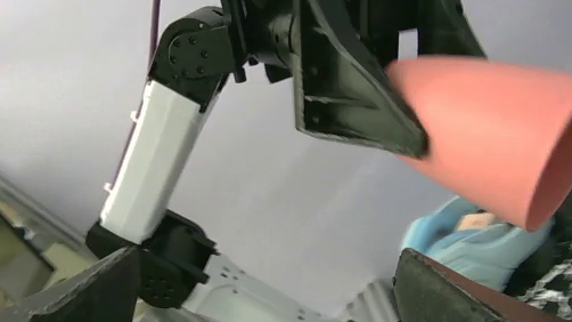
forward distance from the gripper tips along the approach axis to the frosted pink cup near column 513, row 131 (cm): 7.1
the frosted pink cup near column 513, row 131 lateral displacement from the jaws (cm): right: 11.4
